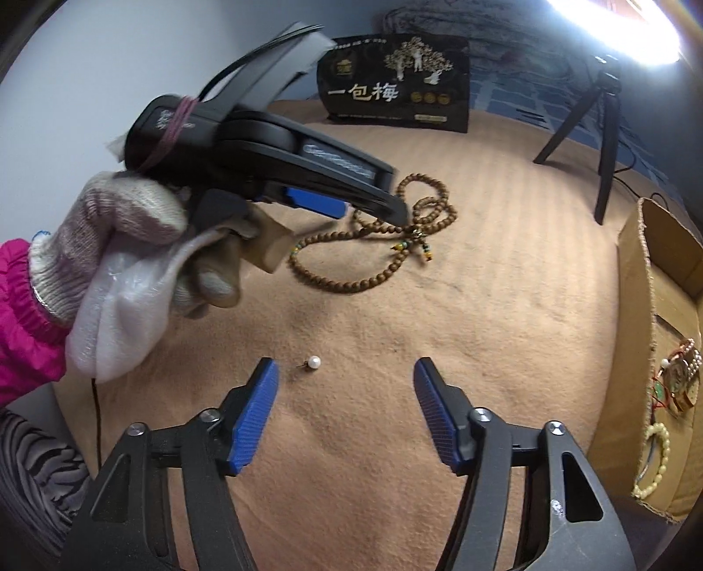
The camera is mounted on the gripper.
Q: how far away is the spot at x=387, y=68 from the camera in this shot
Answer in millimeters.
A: 290 mm
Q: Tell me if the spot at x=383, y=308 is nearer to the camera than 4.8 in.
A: no
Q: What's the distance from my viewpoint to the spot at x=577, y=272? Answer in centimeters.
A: 16.9 cm
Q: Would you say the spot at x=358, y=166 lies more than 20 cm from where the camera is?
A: no
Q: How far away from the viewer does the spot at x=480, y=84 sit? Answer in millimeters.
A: 502 mm
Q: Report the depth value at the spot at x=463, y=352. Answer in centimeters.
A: 16.0 cm
